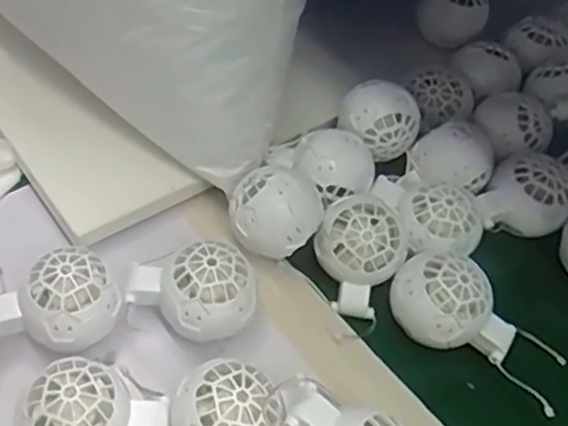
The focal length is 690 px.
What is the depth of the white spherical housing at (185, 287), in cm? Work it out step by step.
Opposite edges: (125, 291), (256, 291)
True span: about 8.2 cm
Span in the image = 256 - 125 = 131 px
Distance = focal length * true span / span in the image = 690 * 8.2 / 131 = 43.2 cm
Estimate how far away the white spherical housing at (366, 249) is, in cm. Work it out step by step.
Opposite edges: (360, 193), (360, 318)
True span: about 8.6 cm
Span in the image = 318 - 193 = 125 px
Distance = focal length * true span / span in the image = 690 * 8.6 / 125 = 47.5 cm
